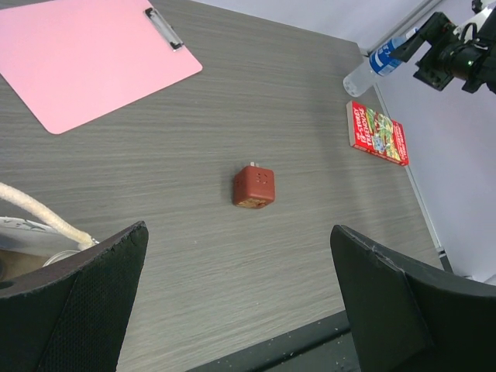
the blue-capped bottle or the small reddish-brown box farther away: the blue-capped bottle
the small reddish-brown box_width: 2.9 in
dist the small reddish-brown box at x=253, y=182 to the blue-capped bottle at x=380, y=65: 18.9 in
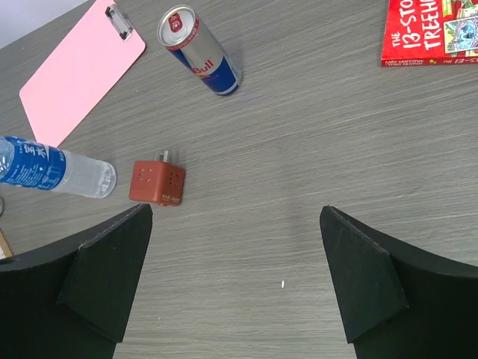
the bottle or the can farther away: the bottle
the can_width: 1.9 in
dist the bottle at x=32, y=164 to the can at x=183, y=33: 10.0 in
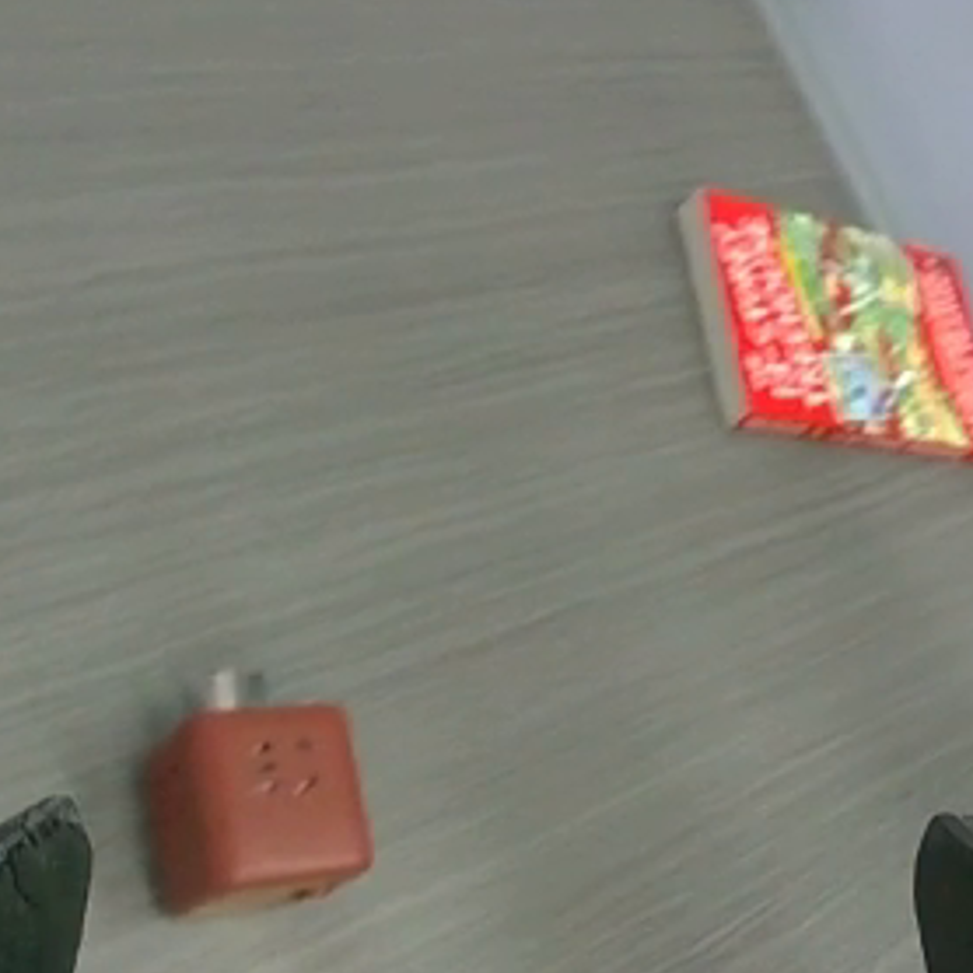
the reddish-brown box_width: 2.8 in
